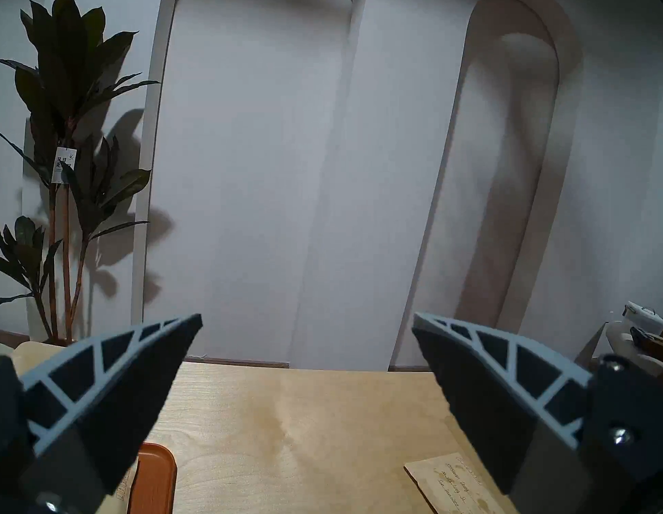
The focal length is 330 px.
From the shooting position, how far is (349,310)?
5.475 feet

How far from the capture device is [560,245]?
1.88 meters

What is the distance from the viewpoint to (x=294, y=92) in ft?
4.73

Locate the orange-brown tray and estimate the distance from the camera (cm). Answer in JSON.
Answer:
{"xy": [153, 502], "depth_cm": 33.2}

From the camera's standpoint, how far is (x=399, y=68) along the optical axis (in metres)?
1.35

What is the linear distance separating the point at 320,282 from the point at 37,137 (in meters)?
1.25

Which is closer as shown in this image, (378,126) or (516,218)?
(378,126)

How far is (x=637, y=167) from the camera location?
189.0cm

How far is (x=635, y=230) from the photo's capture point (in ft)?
6.72

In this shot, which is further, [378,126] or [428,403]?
[378,126]

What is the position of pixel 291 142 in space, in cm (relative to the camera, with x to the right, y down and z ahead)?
(-18.6, -53.2, 151.0)

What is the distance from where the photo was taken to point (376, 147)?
1.44 metres

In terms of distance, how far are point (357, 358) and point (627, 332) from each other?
1.94 meters

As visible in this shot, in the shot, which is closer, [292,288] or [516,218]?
[292,288]

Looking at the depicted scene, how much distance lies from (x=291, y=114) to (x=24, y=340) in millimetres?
1788

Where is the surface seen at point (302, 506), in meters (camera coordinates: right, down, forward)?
(-0.032, 0.302, 0.382)

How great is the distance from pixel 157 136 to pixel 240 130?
0.37 m

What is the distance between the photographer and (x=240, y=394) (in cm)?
54.2
